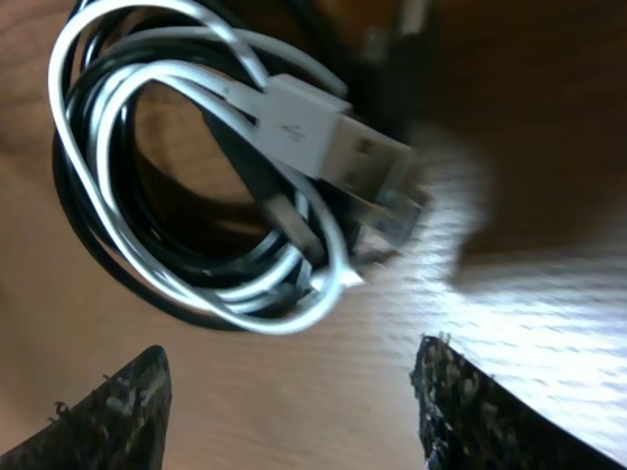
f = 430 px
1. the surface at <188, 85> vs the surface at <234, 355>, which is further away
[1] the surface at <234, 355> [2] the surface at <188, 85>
[1]
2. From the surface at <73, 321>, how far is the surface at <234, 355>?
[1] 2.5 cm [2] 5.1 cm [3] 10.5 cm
[3]
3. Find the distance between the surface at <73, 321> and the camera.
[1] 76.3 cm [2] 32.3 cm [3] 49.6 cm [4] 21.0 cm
[4]
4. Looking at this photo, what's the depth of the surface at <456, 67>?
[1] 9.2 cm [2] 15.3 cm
[1]
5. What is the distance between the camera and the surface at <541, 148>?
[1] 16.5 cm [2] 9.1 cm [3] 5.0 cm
[2]
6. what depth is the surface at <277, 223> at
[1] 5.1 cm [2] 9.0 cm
[2]
